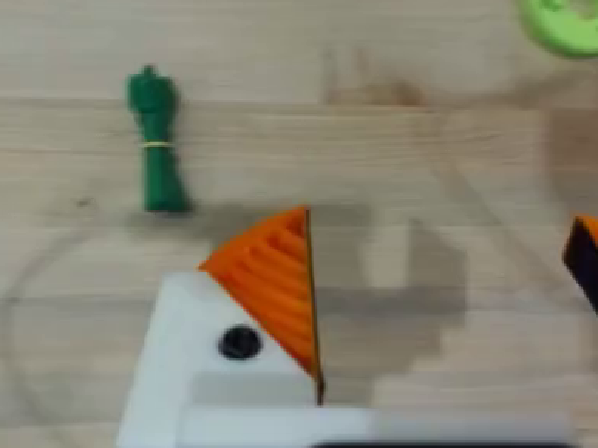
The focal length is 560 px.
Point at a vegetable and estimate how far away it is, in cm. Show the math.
Location: (156, 158)
Edge pixels: (148, 65), (167, 212)
Size in pixels = √((167 - 148)² + (212 - 65)²) = 148 px
Real size ≈ 10.2 cm
Distance = focal length · real size / size in pixels = 560 · 10.2 / 148 = 38.6 cm
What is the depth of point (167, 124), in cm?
39.5
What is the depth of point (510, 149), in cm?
43.9
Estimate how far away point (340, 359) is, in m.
0.412
